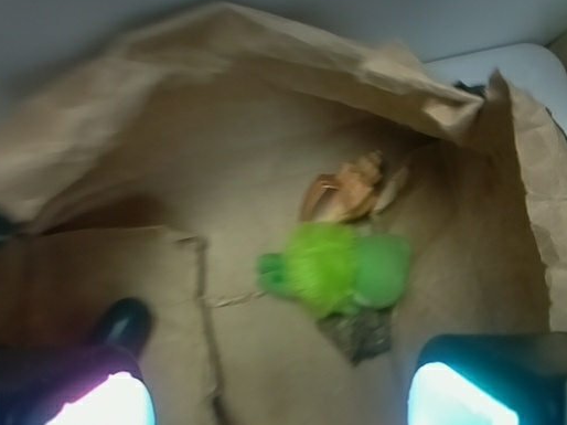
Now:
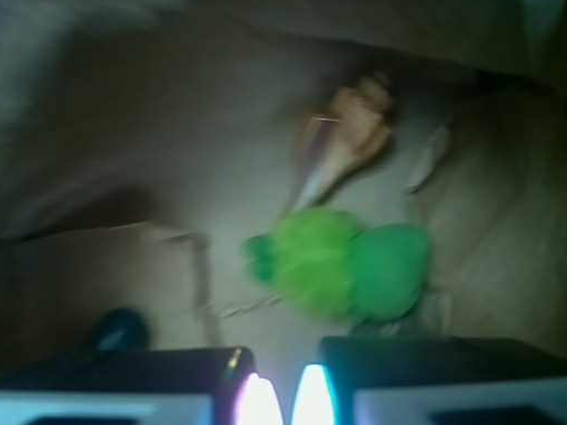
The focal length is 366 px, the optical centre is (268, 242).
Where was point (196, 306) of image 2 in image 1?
[195, 297]
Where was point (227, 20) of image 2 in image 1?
[252, 75]
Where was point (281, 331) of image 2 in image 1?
[268, 319]
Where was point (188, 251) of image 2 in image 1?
[192, 250]
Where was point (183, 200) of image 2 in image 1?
[190, 207]
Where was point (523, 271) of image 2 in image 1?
[453, 275]
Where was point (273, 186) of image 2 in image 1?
[266, 200]
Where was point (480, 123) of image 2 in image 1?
[427, 163]
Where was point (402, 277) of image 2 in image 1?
[368, 276]
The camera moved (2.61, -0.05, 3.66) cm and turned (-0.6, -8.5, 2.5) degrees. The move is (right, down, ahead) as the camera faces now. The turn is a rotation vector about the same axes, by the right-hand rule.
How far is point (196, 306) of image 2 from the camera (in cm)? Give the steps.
In image 1: (195, 297)
Lens distortion: small
With the camera's turn undone = (195, 297) rotated by (0.6, 8.5, -2.5) degrees = (253, 294)
Shift in x = 253 - 196 = 57 px
Pixels from centre = 253 - 268 = -15 px
Depth = (focal length * move right - pixels from centre * move ahead) / shift = (366 * 2.61 - (-15) * 3.66) / 57 = (955.26 - (-54.9)) / 57 = 1010.16 / 57 = 17.7 cm
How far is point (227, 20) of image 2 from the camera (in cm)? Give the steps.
In image 1: (252, 75)
Lens distortion: too large to triangulate
Depth: about 11.6 cm
